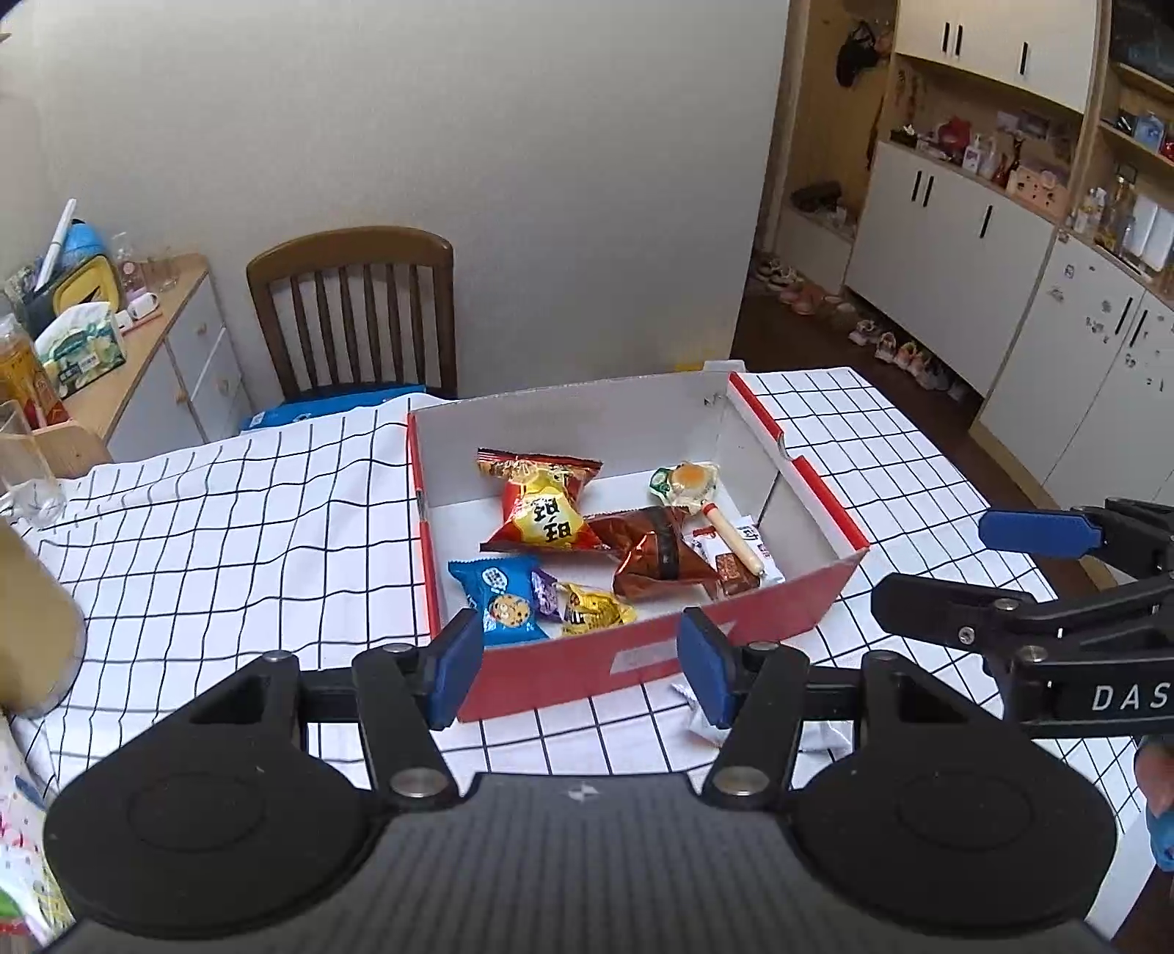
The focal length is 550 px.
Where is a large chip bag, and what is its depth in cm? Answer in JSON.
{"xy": [544, 485], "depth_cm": 41.1}
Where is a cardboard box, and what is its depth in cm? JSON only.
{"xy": [637, 425], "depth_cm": 47.5}
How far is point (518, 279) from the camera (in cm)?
116.8
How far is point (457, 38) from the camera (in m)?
0.750
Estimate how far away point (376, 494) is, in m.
0.480
